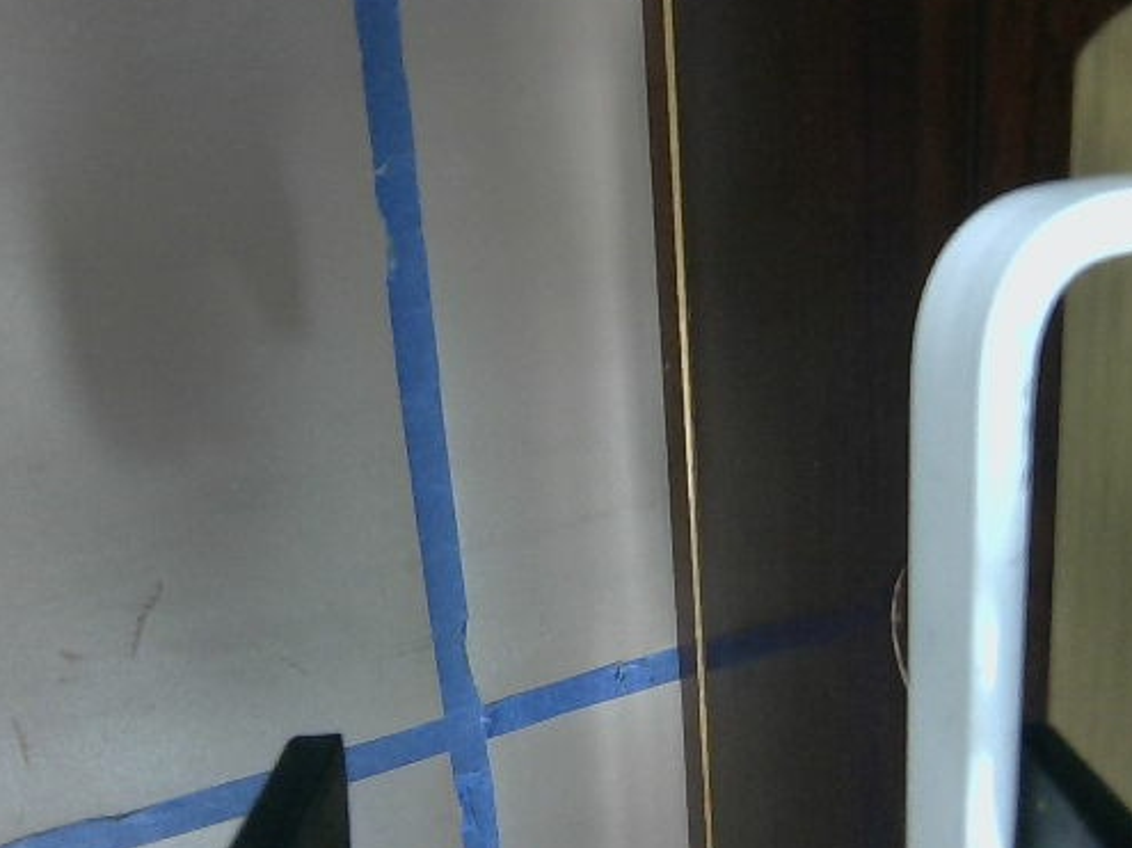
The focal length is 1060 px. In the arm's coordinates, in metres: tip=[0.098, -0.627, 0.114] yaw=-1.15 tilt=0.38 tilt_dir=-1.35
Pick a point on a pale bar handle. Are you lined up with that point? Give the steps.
Pale bar handle: at (977, 577)
Where the gripper would land: (464, 523)
Error right in the picture: about 0.019 m
Error up in the picture: about 0.040 m, after correcting for the viewing angle (in raw pixels, the point is below the landing spot)
Picture right, in the arm's axes = (cos(yaw), sin(yaw)) = (cos(-1.15), sin(-1.15)) = (0.408, -0.913)
Picture up, in the arm's axes = (-sin(yaw), cos(yaw)) = (0.913, 0.408)
Move = error right * picture right + error up * picture up = 0.019 * (0.408, -0.913) + 0.040 * (0.913, 0.408) = (0.044, -0.001) m
Target = tip + move = (0.098, -0.627) + (0.044, -0.001) = (0.142, -0.628) m
Distance to move = sqrt(0.044^2 + (-0.001)^2) = 0.044 m
Lined up (within 0.02 m)? 0.044 >= 0.02, so no
